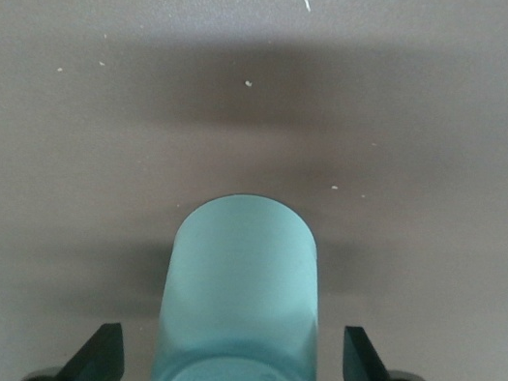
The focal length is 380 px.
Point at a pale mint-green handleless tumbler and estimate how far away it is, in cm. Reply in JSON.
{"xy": [236, 344], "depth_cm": 11.2}
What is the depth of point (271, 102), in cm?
16.1
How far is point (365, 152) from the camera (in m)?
0.17
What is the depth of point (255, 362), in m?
0.11
